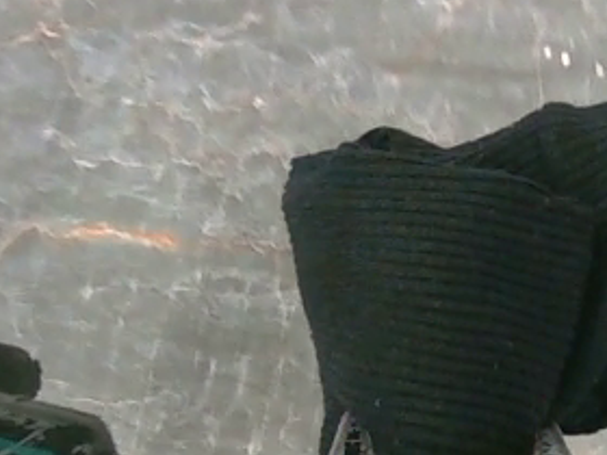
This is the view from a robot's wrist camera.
1. Judging from the image, how far is the rolled black underwear at (491, 293) from point (157, 443)? A rough figure will do.
252 mm
2. What's the range from the camera to the rolled black underwear at (491, 293)? A rough figure will do.
120 mm
3. Point (350, 20) is how far from point (189, 193)? A rough figure will do.
92 mm
